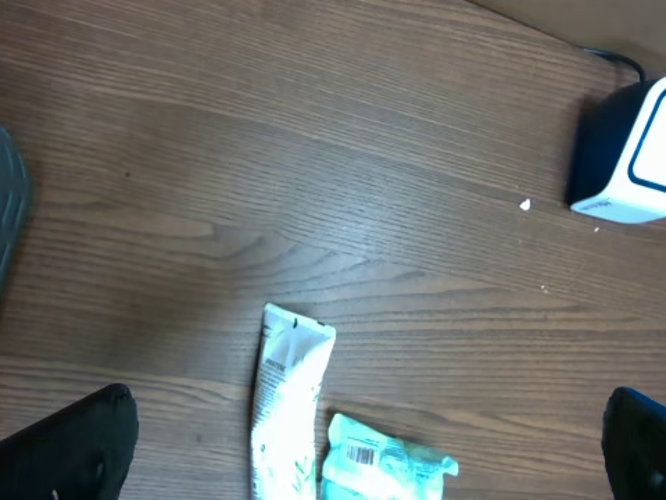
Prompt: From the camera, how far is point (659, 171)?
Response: 37.7 cm, roughly.

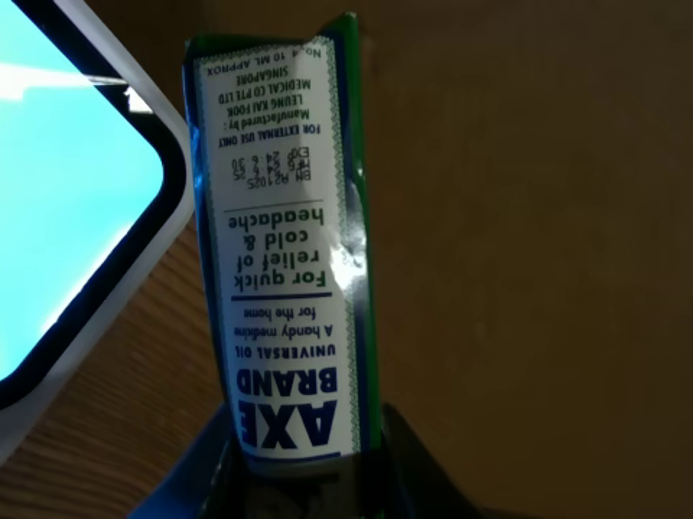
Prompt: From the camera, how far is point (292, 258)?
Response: 6.5 cm, roughly.

